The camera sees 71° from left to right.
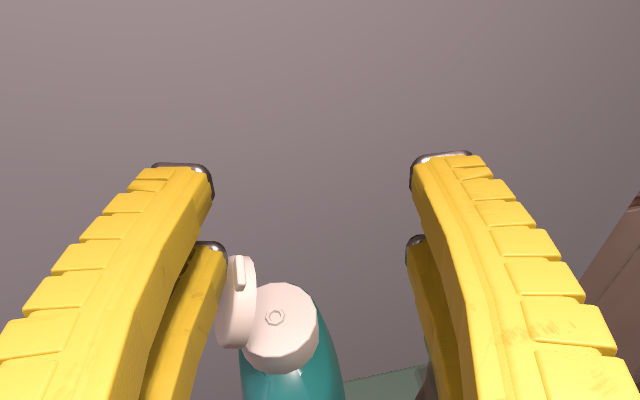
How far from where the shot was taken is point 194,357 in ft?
0.406

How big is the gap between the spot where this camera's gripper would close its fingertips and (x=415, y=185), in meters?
0.036

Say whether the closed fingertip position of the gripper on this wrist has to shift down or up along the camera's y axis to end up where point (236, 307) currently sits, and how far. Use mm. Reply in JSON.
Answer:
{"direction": "down", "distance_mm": 26}

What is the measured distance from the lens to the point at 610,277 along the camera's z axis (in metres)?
0.344

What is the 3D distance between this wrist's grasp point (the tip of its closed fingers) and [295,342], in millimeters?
48

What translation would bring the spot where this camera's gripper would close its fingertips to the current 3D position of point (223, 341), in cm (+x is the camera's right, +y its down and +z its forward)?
(-3.0, 3.9, 0.3)

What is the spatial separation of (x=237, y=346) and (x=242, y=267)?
2.8 centimetres

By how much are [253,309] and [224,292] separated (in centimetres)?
1.7

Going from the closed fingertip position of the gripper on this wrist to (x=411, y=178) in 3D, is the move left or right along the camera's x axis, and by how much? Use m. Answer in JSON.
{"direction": "right", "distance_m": 0.030}

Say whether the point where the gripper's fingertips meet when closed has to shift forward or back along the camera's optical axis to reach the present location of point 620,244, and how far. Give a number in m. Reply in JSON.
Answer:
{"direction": "forward", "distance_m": 0.162}

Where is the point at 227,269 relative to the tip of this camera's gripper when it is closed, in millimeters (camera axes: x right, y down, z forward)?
(-30, 16, 11)

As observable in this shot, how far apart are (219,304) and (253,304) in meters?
0.022

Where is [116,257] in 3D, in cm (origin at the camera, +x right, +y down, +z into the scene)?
(-4.5, 1.3, 10.0)

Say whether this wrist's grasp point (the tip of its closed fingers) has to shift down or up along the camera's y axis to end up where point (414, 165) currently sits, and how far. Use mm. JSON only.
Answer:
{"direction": "up", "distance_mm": 18}

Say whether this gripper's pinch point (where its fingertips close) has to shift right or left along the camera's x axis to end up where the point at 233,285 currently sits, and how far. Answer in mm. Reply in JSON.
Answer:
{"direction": "left", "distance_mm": 26}

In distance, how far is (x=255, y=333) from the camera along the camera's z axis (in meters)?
0.168

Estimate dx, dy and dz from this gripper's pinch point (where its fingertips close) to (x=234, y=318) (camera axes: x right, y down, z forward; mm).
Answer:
(-25, 30, -3)

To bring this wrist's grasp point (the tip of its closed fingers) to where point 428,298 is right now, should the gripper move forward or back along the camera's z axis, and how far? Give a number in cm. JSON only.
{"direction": "back", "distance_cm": 1.9}

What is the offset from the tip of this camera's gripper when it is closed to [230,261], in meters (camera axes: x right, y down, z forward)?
(-0.029, 0.013, 0.008)

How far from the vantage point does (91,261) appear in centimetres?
9.8
